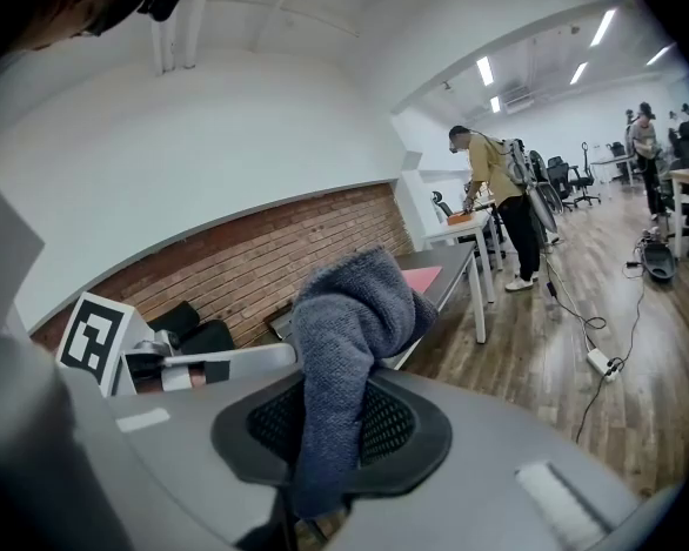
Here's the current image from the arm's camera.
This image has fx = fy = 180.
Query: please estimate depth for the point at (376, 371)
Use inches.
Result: 3.4 inches, roughly.
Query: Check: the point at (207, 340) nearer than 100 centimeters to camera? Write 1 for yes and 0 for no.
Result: 1
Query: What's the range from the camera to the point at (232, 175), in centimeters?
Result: Looks like 78.2 centimeters.
